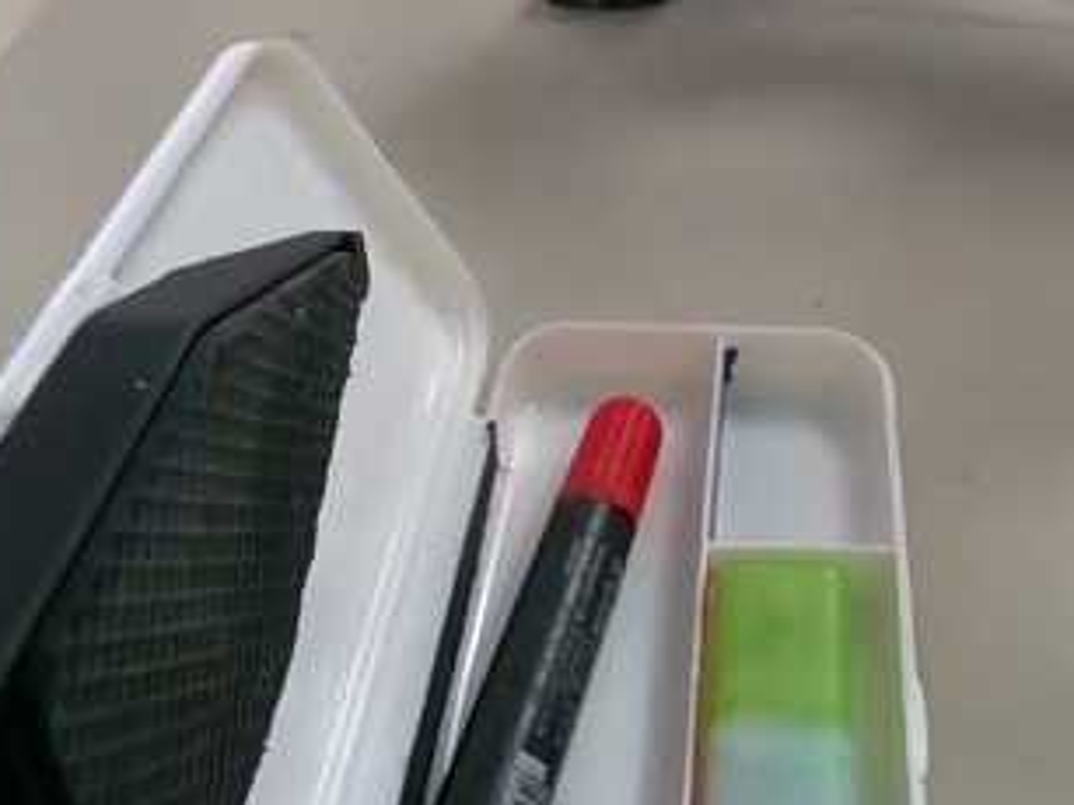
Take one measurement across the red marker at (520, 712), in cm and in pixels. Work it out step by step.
Real size ≈ 1.7 cm
Opposite edges: (479, 697), (571, 730)
Size in the image = √((571 − 479)² + (730 − 697)²) = 98 px
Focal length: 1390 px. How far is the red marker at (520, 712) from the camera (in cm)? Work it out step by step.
Distance from the camera = focal length × real size ÷ size in the image = 1390 × 1.7 ÷ 98 = 24.1 cm
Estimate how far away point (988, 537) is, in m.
0.28
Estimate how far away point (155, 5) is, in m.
0.45
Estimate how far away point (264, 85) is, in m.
0.25
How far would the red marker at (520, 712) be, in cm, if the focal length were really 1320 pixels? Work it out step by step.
Distance from the camera = focal length × real size ÷ size in the image = 1320 × 1.7 ÷ 98 = 22.9 cm
